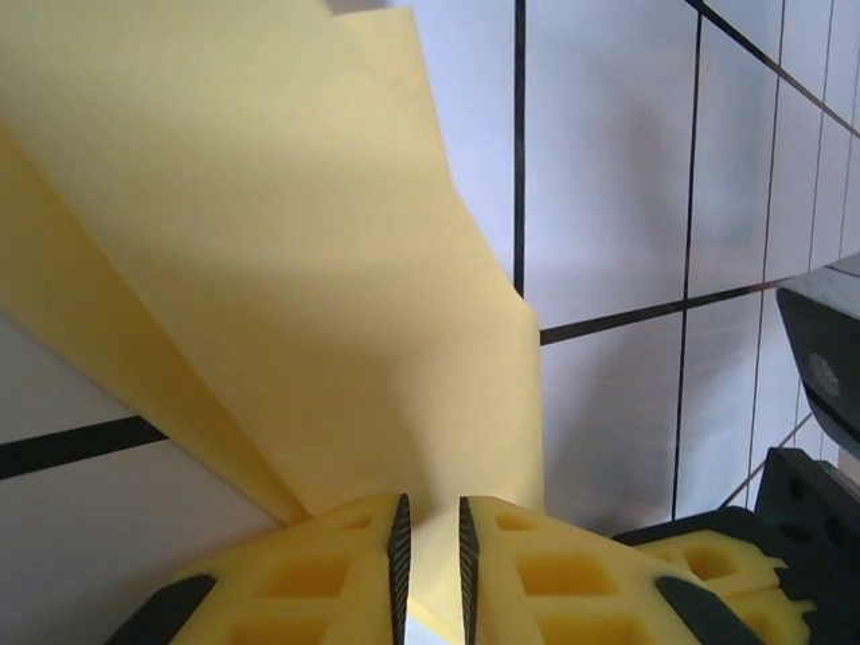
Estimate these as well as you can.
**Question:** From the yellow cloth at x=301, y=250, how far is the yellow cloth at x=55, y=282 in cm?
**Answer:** 3.2 cm.

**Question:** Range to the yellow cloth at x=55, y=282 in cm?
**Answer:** 6.0 cm.

